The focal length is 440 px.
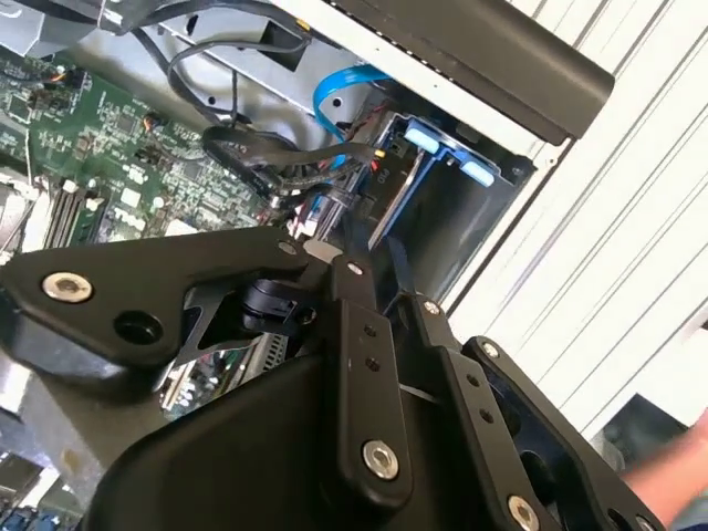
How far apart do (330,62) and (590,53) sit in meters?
0.207

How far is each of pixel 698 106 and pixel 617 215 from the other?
3.74 inches

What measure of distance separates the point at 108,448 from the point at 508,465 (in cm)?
6.3

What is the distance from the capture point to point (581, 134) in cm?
18.6

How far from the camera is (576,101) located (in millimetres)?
183

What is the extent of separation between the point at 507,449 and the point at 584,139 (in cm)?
33.5

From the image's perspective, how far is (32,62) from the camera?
31.9 centimetres

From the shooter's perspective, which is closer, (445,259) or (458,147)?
(458,147)

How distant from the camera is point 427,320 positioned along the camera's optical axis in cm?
11.8

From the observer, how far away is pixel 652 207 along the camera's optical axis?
14.19 inches

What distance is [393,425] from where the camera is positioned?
72 millimetres

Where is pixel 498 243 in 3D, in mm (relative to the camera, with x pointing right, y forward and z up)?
(70, 211, 9)

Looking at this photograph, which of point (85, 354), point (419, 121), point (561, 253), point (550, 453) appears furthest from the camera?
point (561, 253)

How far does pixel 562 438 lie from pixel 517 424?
0.012 metres

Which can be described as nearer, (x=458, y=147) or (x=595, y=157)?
(x=458, y=147)

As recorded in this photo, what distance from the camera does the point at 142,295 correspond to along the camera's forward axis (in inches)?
3.00

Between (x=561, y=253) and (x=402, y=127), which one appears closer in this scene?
(x=402, y=127)

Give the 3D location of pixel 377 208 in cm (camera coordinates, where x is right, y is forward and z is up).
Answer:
(1.3, 22.1, 2.8)

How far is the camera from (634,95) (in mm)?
329

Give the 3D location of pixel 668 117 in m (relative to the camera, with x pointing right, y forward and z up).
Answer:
(0.243, 0.333, 0.112)

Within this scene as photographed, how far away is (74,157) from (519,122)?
335 millimetres

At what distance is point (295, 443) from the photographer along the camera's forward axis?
2.77 inches

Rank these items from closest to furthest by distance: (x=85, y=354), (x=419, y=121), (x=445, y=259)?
(x=85, y=354)
(x=419, y=121)
(x=445, y=259)
